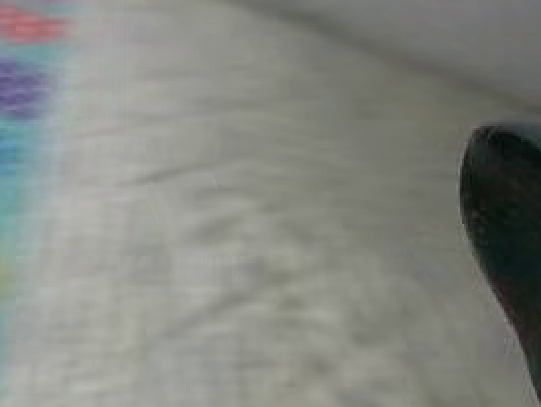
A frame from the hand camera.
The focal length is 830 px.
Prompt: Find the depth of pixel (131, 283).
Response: The camera is 750 mm from pixel (131, 283).

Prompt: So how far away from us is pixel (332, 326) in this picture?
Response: It's about 835 mm away.

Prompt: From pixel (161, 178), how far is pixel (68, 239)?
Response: Best guess: 174 mm.

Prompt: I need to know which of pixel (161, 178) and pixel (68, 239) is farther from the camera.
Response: That would be pixel (161, 178).

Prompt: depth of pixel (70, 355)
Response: 653 mm, roughly.

